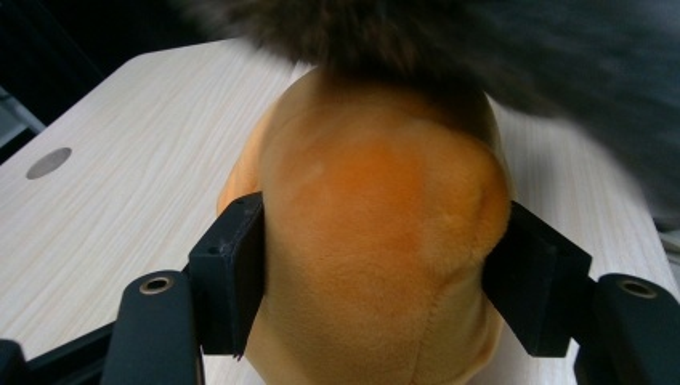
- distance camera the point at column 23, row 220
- 31.4 cm
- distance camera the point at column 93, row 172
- 33.8 cm
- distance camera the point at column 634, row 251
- 16.1 cm
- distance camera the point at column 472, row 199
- 6.8 cm
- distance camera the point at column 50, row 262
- 26.5 cm
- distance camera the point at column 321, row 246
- 7.2 cm
